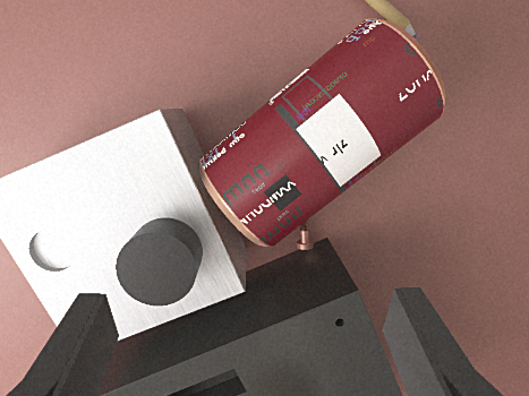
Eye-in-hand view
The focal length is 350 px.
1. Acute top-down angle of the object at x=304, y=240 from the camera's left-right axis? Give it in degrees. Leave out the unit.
85
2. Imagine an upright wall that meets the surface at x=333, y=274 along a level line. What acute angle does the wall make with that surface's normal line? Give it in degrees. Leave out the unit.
90
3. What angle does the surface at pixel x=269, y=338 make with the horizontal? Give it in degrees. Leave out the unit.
0
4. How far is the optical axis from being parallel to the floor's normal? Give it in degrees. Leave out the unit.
15
